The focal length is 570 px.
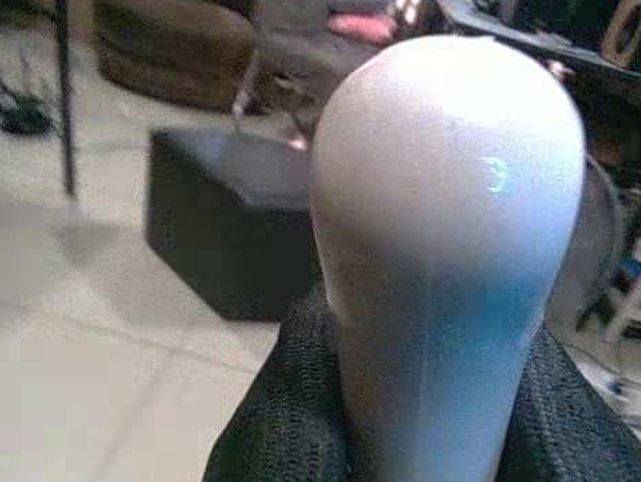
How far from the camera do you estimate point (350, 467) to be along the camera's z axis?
6.5 centimetres

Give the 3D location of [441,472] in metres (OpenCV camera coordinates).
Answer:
(0.013, 0.025, 0.059)

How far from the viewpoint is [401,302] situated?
5.5 cm

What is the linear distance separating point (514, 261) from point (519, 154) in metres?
0.010

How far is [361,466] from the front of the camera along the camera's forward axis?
6.3 cm

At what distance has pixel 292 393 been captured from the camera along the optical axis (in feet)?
0.209

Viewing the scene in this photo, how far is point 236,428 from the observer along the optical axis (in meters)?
0.065

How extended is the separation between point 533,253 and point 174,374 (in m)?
1.000

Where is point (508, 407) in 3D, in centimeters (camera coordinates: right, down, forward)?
(2.0, 1.8, 5.8)

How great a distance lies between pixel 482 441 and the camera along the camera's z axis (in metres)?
0.058

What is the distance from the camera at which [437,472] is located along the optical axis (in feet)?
0.194

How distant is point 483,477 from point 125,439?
918 mm

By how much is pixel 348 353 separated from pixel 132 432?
36.50 inches

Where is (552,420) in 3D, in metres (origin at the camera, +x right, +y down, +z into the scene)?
(0.026, 0.020, 0.060)

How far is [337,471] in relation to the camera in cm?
6.0

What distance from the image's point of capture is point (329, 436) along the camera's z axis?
0.200 ft
